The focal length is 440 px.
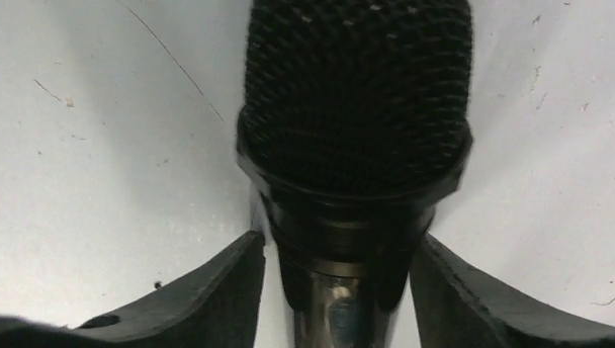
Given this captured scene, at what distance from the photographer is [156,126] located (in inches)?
5.00

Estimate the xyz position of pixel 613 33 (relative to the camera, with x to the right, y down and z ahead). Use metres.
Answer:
(0.079, -0.036, 0.107)

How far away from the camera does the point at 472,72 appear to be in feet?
0.376

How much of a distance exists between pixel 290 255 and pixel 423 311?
42 mm

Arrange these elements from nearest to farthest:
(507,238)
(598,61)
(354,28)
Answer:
(354,28) < (598,61) < (507,238)

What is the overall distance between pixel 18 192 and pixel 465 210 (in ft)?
0.475

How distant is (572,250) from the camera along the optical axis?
6.11 inches

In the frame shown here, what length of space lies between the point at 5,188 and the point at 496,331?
146mm

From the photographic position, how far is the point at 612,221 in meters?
0.146

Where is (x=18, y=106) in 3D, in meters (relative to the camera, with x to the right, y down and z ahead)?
(-0.078, -0.018, 0.124)

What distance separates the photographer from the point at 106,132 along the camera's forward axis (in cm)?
12.8

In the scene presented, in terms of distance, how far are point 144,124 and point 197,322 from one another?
6.8 centimetres

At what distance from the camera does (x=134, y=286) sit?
17.0 cm

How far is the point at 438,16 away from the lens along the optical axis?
0.086 meters

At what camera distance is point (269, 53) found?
9.3cm

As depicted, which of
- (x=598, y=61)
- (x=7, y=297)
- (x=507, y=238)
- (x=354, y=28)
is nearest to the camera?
(x=354, y=28)

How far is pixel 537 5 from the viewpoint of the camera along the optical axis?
10.4 cm

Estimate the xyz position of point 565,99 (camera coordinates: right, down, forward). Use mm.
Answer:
(73, -21, 118)

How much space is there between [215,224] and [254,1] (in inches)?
3.08

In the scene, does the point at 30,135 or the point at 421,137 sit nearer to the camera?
the point at 421,137

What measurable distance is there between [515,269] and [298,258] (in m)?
0.096

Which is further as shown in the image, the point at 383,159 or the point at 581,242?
the point at 581,242
